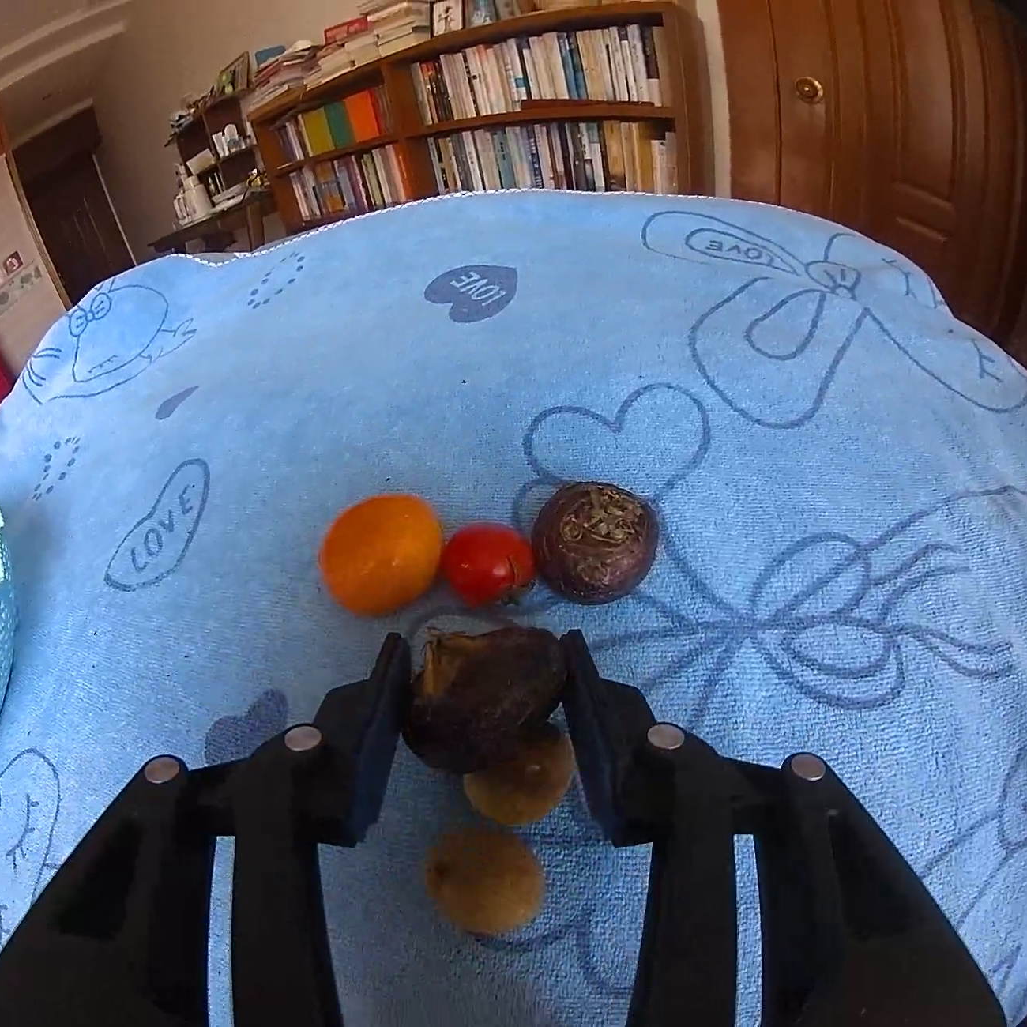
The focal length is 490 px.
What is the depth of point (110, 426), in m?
0.289
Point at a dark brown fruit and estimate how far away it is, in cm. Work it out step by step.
Position in the image: (596, 536)
Opposite edges: (538, 515), (649, 570)
Apparent size = sqrt((649 - 538)**2 + (570 - 515)**2) = 124 px
Real size ~ 3.8 cm
Distance = focal length * real size / apparent size = 490 * 3.8 / 124 = 15.0 cm
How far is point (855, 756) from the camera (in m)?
0.096
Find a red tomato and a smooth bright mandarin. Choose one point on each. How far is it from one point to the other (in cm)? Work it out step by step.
Red tomato: at (486, 561), depth ~ 14.0 cm
Smooth bright mandarin: at (380, 551), depth ~ 14.0 cm
Offset in the image plane ~ 3.1 cm
Depth offset = 14.0 - 14.0 = 0.0 cm
Distance = sqrt(offset in the image plane**2 + depth offset**2) = sqrt(3.1**2 + 0.0**2) = 3.1 cm
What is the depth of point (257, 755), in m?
0.068
